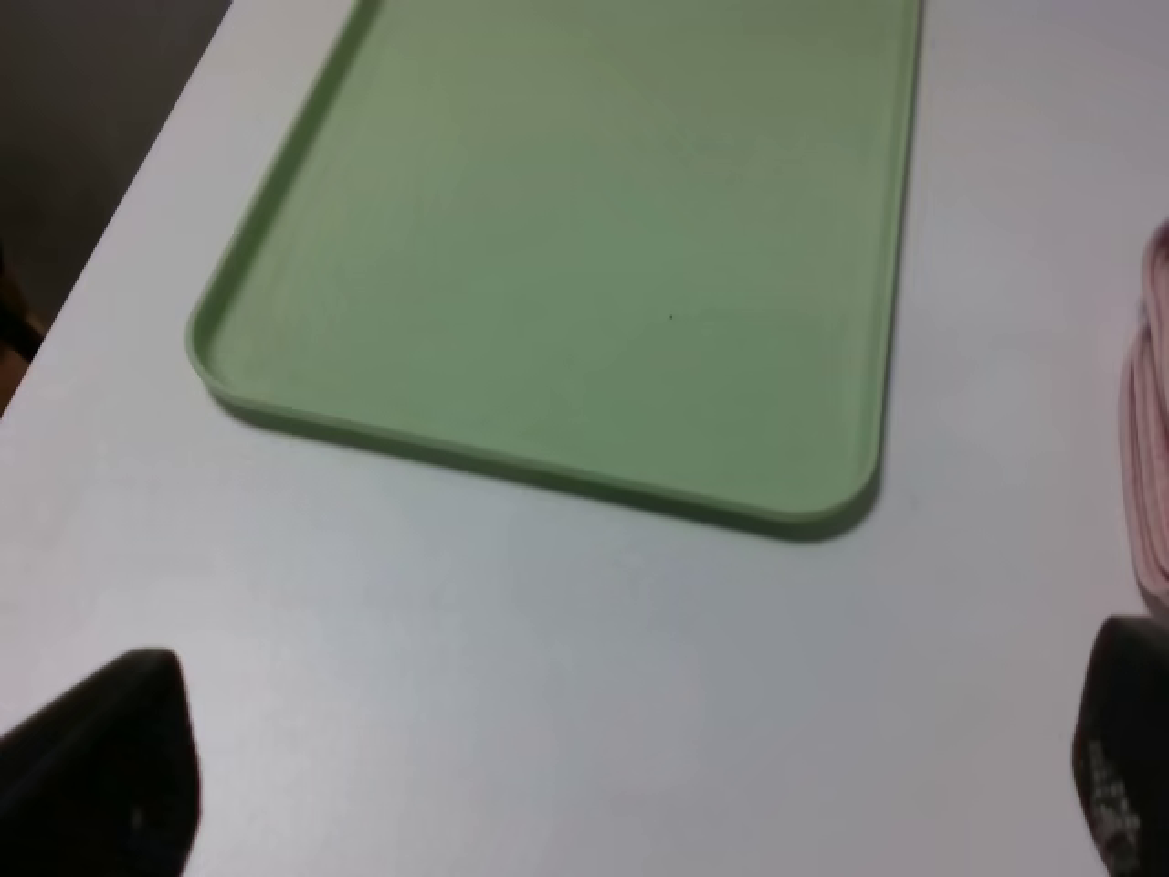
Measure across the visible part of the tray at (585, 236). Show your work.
True size ≈ 23.9 cm
Opposite edges: (248, 213), (896, 273)
Apparent size = √((896 − 248)² + (273 − 213)²) = 651 px
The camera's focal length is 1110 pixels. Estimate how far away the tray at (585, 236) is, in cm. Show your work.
Depth = focal length × true size / apparent size = 1110 × 23.9 / 651 = 40.8 cm
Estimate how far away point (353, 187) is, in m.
0.430
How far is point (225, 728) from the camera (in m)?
0.321
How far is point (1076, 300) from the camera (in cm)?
41.2
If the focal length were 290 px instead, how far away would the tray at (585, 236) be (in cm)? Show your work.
Depth = focal length × true size / apparent size = 290 × 23.9 / 651 = 10.6 cm
